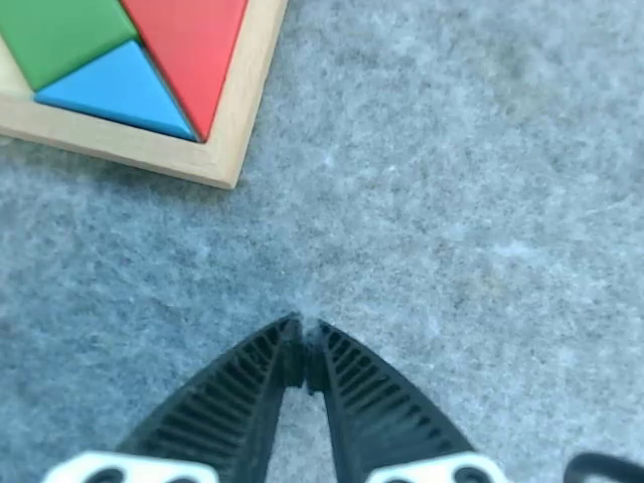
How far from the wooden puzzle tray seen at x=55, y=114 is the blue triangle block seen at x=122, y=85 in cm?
Around 2.1 centimeters
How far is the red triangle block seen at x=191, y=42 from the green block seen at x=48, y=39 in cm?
Around 4.1 centimeters
